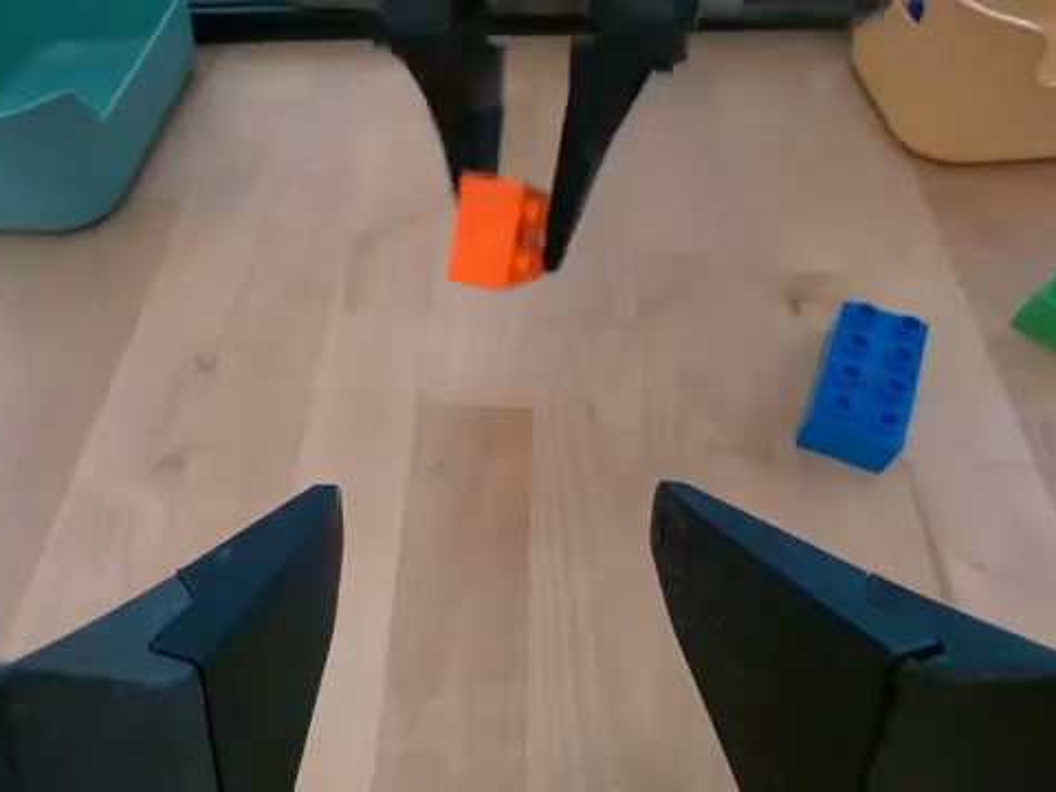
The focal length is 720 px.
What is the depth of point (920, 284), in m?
0.31
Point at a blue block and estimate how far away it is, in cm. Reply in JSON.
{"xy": [870, 370], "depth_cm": 26.7}
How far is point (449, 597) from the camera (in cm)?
25.1
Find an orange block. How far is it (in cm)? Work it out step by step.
Position in the image: (498, 254)
Edge pixels: (494, 286), (507, 181)
Size in the image = √((507 − 494)² + (286 − 181)²) = 106 px
Real size ≈ 3.0 cm
Distance = focal length × real size / size in the image = 720 × 3.0 / 106 = 20.4 cm
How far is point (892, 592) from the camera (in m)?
0.07
